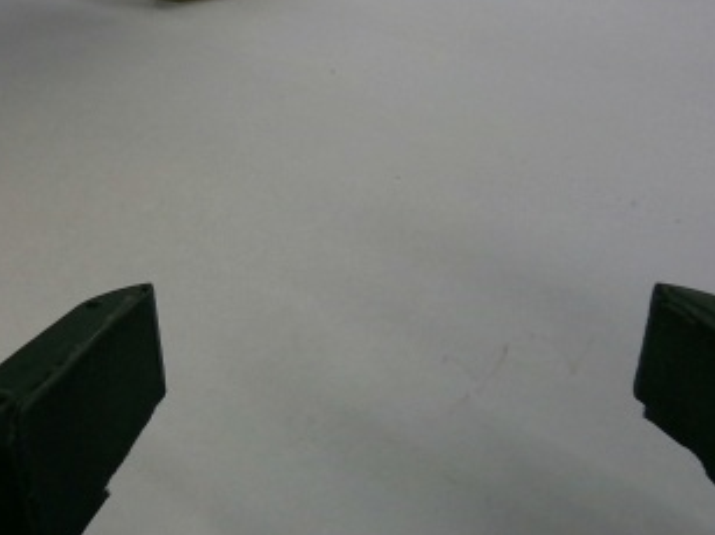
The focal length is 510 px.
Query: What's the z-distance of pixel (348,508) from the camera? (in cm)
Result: About 11.6 cm
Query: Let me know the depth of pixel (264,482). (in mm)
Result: About 121 mm
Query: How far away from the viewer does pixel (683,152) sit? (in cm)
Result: About 19.5 cm
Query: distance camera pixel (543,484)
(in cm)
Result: About 11.8 cm
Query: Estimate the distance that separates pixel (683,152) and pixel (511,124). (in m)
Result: About 0.066 m
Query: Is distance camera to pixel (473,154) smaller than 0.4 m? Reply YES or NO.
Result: YES
